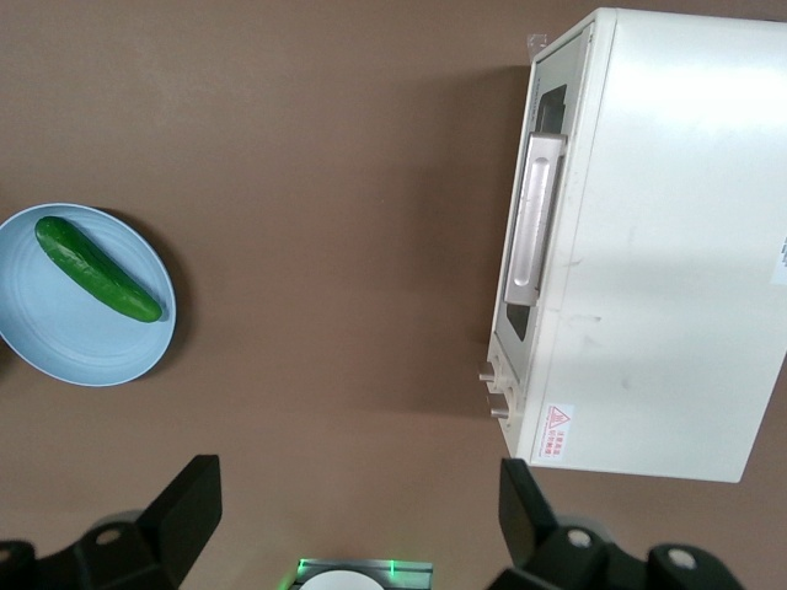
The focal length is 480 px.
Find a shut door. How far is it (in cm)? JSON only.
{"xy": [550, 111], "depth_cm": 40.6}
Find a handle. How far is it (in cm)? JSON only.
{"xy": [531, 235], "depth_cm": 36.6}
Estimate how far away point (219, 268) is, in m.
0.567
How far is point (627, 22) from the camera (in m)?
0.308
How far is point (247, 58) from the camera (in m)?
0.501
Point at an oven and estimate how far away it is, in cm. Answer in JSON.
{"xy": [664, 246], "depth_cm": 34.9}
